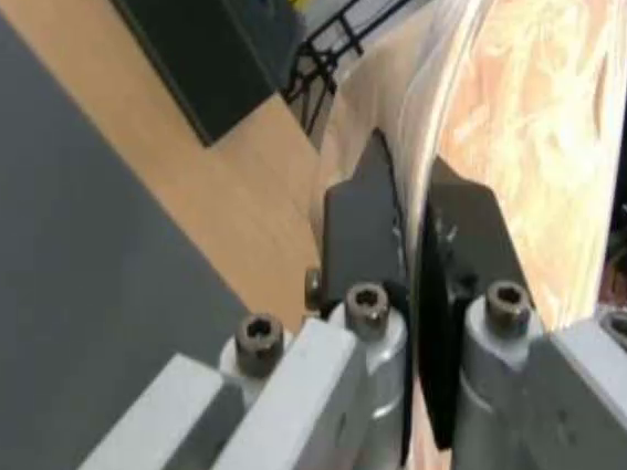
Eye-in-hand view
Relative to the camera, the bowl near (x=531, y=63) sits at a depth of 0.192 meters.
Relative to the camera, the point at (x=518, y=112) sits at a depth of 0.196 meters.
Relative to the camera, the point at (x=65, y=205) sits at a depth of 0.358 meters.
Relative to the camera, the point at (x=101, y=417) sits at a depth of 0.333 meters.
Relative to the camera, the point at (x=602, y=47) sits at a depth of 0.196 meters.
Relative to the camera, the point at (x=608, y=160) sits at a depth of 0.211 meters.
